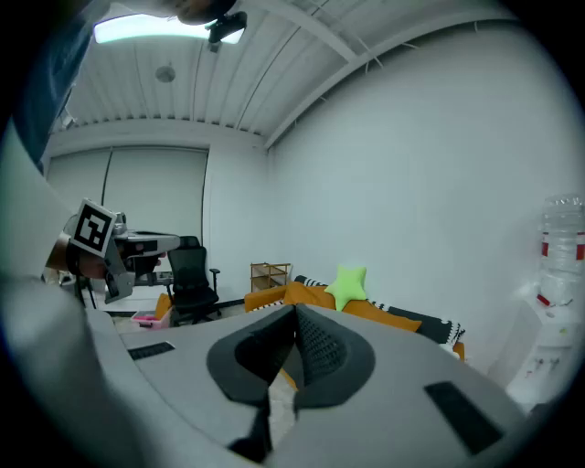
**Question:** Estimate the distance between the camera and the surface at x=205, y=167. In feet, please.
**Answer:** 7.0 ft

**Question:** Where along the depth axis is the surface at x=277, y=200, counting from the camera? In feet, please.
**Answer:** 7.6 ft

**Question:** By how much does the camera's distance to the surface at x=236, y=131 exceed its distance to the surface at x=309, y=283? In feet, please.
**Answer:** 1.7 ft

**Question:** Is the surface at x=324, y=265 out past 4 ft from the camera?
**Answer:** yes

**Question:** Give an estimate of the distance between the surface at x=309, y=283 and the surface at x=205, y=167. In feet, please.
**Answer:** 8.6 ft

